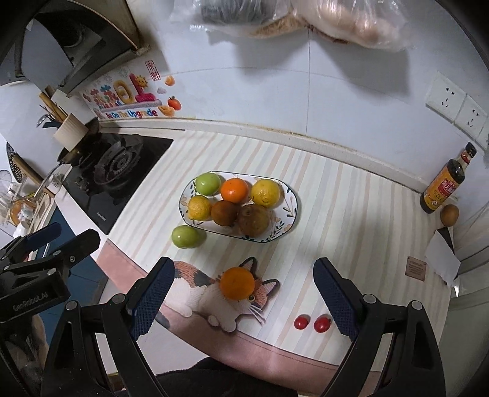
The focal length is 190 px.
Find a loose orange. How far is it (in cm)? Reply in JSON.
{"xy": [237, 283], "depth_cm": 31.6}
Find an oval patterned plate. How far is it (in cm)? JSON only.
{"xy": [291, 211], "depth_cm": 39.7}
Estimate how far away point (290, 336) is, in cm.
29.2
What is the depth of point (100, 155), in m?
0.711
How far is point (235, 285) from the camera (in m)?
0.315
